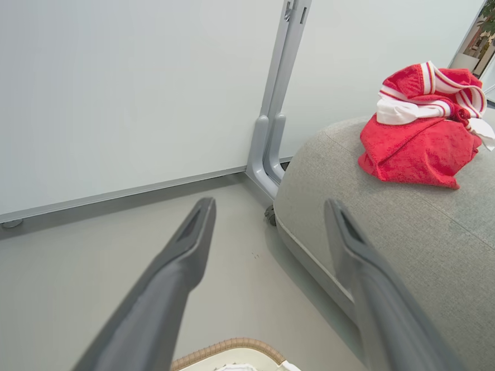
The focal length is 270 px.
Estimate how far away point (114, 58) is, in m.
0.46
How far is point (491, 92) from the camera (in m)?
3.23
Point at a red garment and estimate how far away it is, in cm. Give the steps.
Location: (419, 151)
Opposite edges: (416, 183), (429, 63)
Size in pixels = √((429 - 416)² + (183 - 63)²) = 121 px
Physical size ≈ 17.4 cm
Distance = focal length · physical size / size in pixels = 270 · 17.4 / 121 = 38.8 cm
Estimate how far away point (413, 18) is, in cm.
85.6
